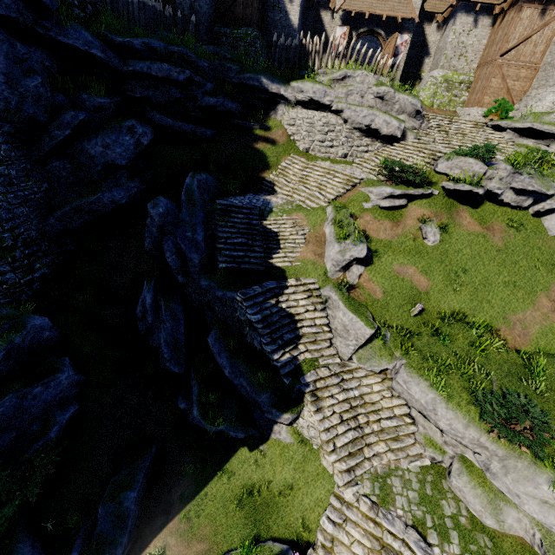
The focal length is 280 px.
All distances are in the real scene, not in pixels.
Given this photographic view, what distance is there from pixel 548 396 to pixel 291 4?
99.2 ft

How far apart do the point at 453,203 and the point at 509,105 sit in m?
10.9

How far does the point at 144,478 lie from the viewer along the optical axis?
10.7 metres

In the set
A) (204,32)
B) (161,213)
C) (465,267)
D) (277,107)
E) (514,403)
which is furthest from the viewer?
(204,32)

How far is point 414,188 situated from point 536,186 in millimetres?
5694

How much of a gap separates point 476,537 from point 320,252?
36.9ft

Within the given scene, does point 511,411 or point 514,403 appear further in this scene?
point 514,403

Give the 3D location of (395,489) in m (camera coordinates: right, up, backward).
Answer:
(3.94, -7.10, -9.30)

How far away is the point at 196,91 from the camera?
15289 mm

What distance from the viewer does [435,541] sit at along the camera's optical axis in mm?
8250

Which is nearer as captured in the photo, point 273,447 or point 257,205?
point 273,447

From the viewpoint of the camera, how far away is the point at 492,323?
12.6 m

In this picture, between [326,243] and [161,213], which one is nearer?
[161,213]

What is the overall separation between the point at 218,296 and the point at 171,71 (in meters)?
11.6

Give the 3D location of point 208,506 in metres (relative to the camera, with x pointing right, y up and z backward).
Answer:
(-2.53, -8.41, -10.17)

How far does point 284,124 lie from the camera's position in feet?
62.0

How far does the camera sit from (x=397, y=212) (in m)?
14.7

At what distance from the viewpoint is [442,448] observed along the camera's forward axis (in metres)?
10.1

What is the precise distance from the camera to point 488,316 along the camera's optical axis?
12.7 metres

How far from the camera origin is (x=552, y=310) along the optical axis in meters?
12.7

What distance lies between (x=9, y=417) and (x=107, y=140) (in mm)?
11559

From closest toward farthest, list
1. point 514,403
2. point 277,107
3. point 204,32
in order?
point 514,403, point 277,107, point 204,32

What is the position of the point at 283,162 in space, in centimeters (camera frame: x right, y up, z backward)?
(37, 762, -1841)
